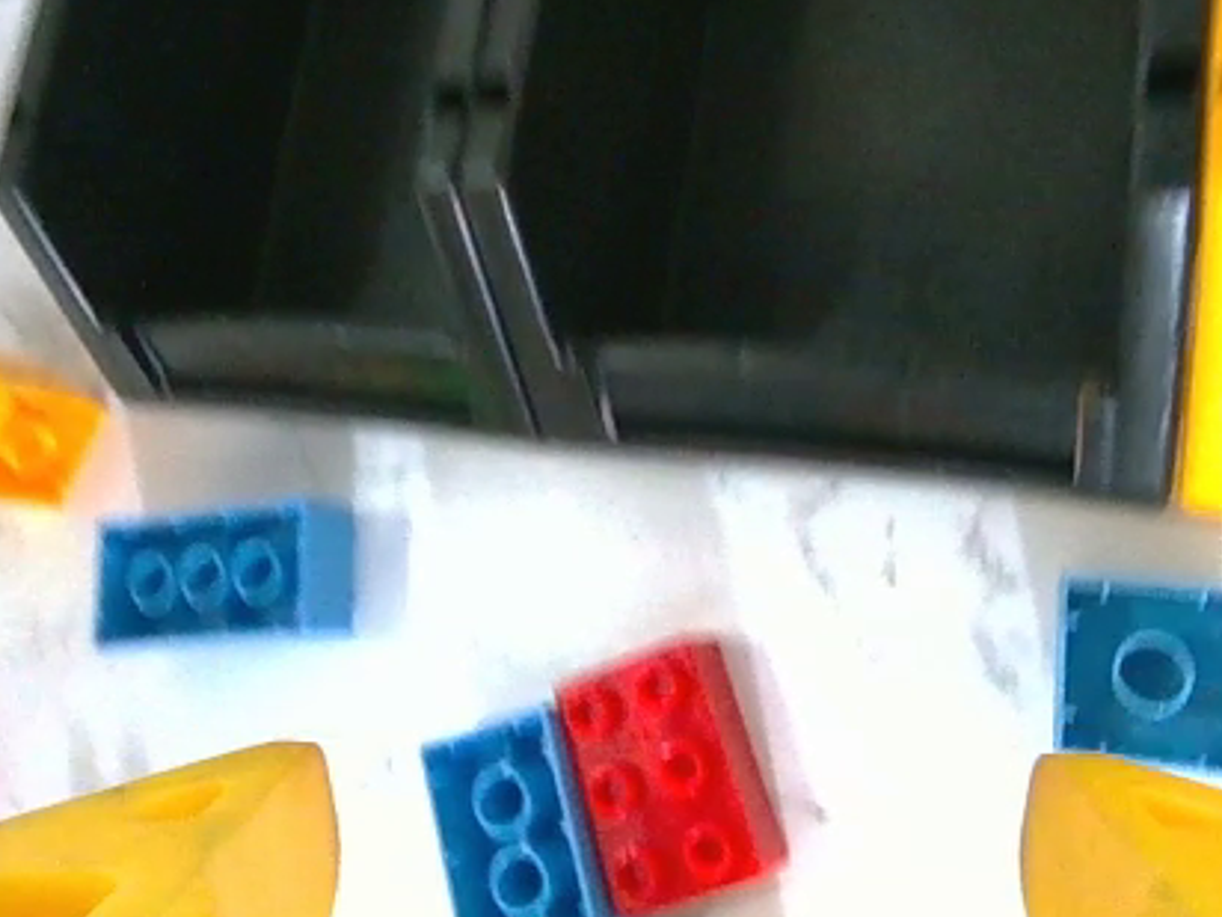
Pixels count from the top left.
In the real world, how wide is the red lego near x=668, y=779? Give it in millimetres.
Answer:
Looks like 35 mm.
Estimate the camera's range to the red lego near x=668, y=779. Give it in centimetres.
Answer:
The red lego near x=668, y=779 sits about 22.8 cm away.
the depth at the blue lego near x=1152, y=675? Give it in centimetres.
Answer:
I'd say 20.2 cm.
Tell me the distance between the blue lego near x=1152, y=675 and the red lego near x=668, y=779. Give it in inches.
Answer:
My estimate is 3.6 in.
